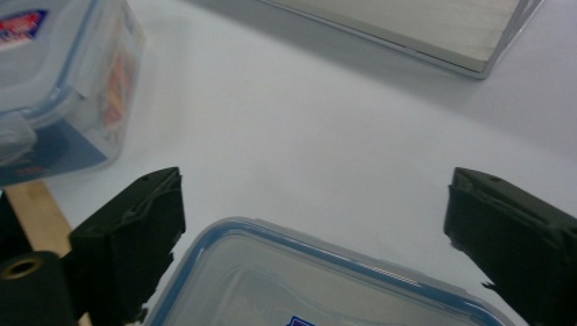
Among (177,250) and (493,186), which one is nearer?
(493,186)

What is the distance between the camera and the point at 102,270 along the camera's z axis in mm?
59

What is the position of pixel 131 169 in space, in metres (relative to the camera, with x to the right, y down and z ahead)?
(-0.116, 0.005, 0.219)

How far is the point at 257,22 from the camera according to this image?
0.30 m

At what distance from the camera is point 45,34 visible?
204 mm

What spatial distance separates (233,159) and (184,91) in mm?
92

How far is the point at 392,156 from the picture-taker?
0.638 ft

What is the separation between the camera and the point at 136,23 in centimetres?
29.1

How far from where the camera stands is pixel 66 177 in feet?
0.73

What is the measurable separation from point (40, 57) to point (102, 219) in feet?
0.64

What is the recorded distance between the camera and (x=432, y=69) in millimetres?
232

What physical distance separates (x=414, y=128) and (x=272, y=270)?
13.4 centimetres

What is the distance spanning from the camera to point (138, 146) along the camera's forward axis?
23.1 centimetres

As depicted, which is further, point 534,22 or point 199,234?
point 534,22

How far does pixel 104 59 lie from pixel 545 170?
1.002 ft

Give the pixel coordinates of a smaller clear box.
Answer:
[306,285]

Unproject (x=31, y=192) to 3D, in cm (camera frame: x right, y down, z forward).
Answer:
(-20.7, 2.4, 23.7)

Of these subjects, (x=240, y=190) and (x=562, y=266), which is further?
(x=240, y=190)
